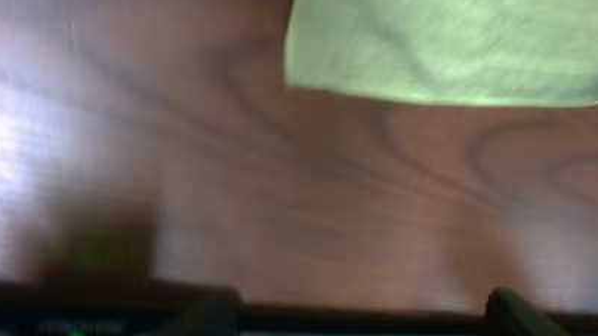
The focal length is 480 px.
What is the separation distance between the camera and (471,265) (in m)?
0.43

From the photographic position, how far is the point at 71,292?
31.2 centimetres

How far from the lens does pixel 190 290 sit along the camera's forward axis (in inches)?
13.36

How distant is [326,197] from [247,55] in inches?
4.59

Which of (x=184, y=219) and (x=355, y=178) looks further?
(x=355, y=178)

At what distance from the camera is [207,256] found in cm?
33.3

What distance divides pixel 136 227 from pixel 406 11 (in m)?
0.22

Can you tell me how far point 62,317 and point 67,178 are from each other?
8.2cm

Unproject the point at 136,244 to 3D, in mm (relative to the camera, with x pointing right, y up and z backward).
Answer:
(-100, -47, -313)

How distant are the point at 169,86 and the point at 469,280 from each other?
316 millimetres

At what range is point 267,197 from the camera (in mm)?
328

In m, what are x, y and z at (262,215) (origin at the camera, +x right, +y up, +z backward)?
(-0.024, -0.032, -0.334)

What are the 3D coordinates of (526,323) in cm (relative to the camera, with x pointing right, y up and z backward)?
(3.6, -2.5, -7.4)

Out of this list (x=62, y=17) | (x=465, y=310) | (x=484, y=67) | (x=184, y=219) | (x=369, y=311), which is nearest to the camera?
(x=62, y=17)

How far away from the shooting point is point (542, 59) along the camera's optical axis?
0.36 metres

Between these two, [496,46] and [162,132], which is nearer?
[162,132]

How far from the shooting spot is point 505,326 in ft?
0.26

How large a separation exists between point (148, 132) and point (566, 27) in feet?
1.03

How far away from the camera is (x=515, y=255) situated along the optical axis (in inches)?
17.41

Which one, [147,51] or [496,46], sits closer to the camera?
[147,51]

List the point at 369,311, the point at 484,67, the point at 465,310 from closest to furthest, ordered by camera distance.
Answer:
the point at 484,67
the point at 369,311
the point at 465,310

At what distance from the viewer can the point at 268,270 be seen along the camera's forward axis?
0.35 m

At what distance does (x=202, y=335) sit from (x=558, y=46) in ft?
1.23
